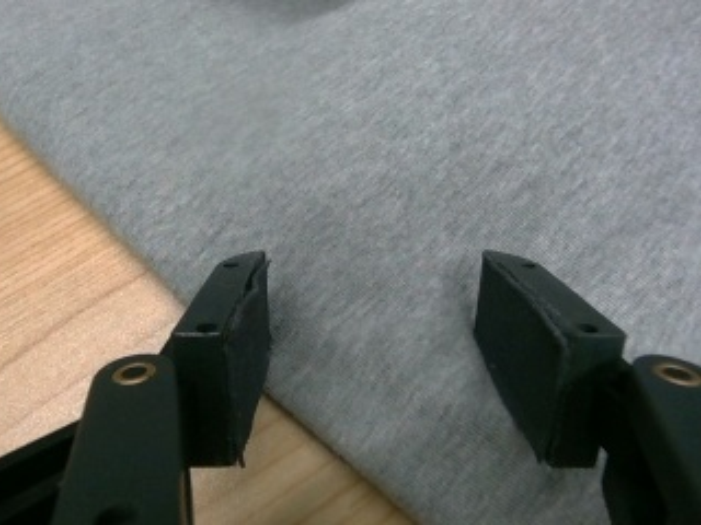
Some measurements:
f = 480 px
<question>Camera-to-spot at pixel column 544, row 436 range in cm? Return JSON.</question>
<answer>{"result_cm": 7.4}</answer>
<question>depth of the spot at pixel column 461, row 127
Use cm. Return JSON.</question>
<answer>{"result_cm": 12.3}</answer>
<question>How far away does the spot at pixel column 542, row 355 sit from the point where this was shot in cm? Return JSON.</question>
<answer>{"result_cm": 7.5}</answer>
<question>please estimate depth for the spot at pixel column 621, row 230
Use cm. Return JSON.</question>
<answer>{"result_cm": 10.8}</answer>
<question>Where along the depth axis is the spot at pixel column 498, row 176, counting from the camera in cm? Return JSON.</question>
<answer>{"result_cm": 11.5}</answer>
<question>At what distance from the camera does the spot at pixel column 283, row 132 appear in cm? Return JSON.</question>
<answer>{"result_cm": 11.9}</answer>
